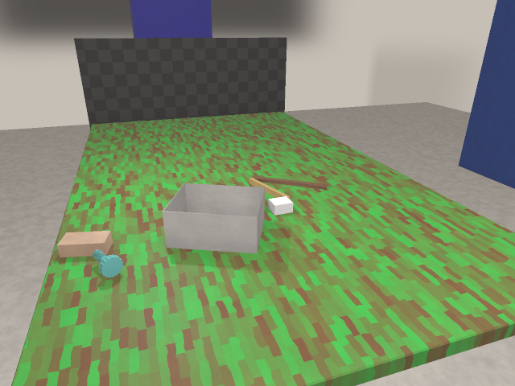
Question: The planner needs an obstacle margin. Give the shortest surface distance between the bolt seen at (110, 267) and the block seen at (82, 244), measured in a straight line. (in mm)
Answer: approx. 18 mm

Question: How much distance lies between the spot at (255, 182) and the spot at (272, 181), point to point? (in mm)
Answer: approx. 54 mm

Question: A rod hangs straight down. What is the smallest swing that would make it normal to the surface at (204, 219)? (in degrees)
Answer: approx. 90°

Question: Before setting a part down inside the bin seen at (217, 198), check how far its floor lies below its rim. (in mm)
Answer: approx. 77 mm

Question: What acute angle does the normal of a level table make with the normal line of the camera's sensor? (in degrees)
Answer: approx. 66°

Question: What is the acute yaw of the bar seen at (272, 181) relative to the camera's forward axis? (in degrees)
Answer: approx. 73°

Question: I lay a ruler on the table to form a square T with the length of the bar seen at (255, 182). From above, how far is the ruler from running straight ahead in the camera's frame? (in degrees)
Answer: approx. 53°

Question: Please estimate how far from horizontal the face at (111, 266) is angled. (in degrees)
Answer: approx. 90°

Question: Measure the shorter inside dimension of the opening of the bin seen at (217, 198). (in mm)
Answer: approx. 135 mm

